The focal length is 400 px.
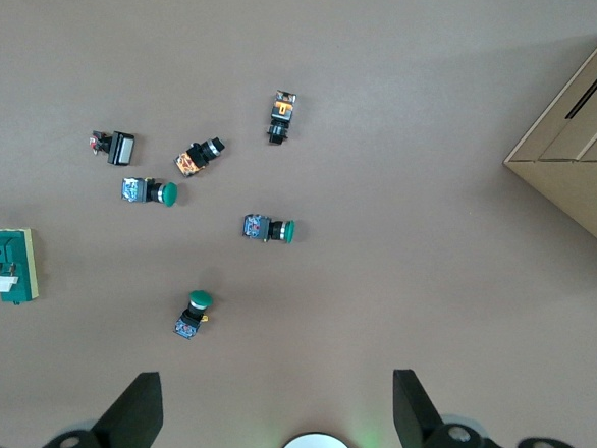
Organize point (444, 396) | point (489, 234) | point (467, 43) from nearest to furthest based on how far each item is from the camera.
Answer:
1. point (467, 43)
2. point (489, 234)
3. point (444, 396)

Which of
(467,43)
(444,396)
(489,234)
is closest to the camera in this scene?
(467,43)

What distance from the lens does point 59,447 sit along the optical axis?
0.10 metres

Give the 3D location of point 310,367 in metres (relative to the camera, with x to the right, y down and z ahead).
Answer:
(0.021, 0.253, 0.689)

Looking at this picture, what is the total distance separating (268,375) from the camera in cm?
69.3

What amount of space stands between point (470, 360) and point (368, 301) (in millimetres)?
212

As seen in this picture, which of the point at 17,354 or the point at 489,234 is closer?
the point at 489,234

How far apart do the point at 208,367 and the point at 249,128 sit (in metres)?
0.42

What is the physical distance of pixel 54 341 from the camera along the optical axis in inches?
27.42

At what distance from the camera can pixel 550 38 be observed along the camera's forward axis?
1.950 ft

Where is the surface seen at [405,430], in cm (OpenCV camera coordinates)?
(3.6, 7.0, 13.0)

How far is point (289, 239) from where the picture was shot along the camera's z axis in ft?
2.06

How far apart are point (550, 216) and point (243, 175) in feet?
1.66

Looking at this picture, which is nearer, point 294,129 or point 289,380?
point 294,129

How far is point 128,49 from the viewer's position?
0.62m

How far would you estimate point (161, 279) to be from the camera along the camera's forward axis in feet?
2.21

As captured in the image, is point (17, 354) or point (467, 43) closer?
point (467, 43)

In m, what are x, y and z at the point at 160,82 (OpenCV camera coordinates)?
(-0.216, -0.221, 0.623)

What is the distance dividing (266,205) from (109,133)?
276 mm

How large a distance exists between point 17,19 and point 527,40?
780mm

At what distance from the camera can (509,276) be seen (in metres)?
0.65

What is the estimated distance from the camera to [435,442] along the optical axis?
3.94 inches

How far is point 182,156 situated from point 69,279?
0.30 m
